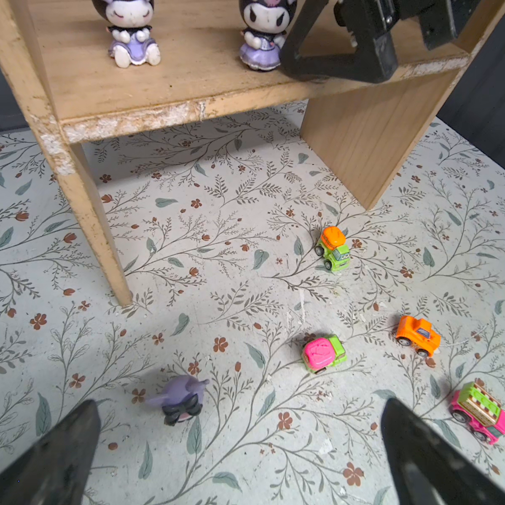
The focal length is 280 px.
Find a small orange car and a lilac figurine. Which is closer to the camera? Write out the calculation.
Small orange car: at (415, 332), depth ~ 32.6 cm
Lilac figurine: at (181, 396), depth ~ 23.8 cm
Depths: 23.8 < 32.6
Closer to the camera: lilac figurine
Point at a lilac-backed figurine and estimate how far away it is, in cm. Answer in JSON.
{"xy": [134, 48], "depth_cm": 18.7}
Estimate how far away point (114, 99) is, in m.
0.17
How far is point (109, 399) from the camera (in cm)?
27.6
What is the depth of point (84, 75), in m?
0.18
